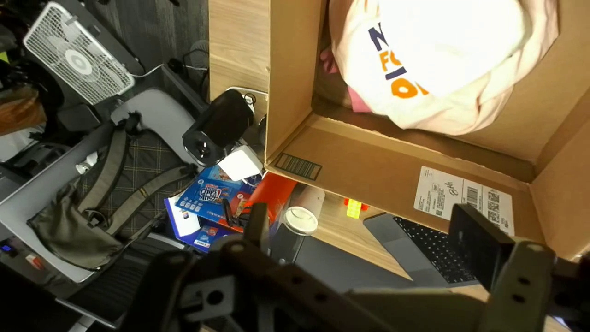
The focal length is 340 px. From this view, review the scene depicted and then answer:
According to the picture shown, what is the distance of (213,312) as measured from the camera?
113mm

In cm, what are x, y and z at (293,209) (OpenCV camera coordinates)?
(-0.8, 10.9, 88.1)

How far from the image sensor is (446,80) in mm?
561

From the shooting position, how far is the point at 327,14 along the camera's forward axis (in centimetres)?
62.9

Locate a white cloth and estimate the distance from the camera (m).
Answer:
(451, 41), 0.521 m

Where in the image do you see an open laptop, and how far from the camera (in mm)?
(414, 253), 937 mm

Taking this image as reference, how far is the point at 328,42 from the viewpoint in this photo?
0.669m

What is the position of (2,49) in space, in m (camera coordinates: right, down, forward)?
(-1.771, -0.716, 2.039)

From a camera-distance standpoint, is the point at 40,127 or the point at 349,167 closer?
the point at 349,167

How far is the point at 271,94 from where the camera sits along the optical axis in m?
0.487

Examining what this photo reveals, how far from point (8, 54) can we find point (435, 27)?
2.868 meters

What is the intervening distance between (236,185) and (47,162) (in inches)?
64.97

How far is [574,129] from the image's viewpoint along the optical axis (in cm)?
54.2

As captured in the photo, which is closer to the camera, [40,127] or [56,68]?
[56,68]

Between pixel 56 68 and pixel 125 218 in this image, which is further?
pixel 56 68

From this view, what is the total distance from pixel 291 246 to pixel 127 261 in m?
1.552

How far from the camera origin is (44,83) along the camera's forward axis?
2.408 meters

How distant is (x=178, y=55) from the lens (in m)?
1.844

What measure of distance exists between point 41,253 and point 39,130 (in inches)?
69.42
